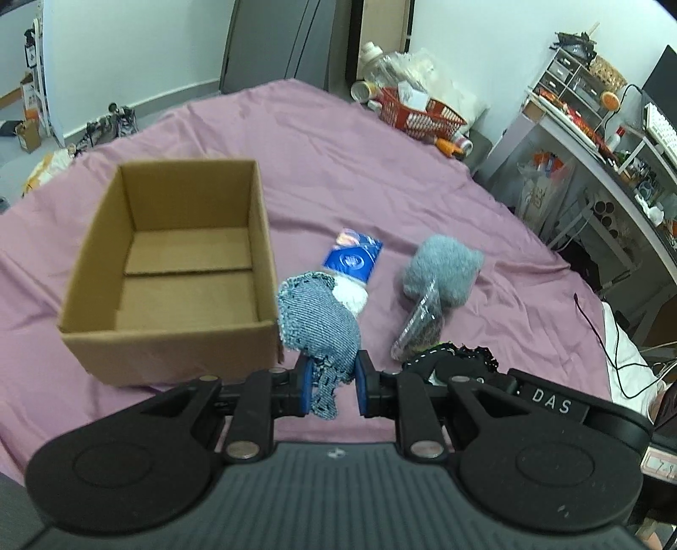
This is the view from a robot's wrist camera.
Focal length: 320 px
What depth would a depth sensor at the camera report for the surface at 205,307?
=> 27.5 cm
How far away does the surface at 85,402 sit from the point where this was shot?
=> 19.1 cm
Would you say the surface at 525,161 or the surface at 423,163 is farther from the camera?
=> the surface at 525,161
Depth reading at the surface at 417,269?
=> 30.4 cm
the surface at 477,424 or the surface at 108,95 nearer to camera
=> the surface at 477,424
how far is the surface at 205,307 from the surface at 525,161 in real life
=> 98.9 cm
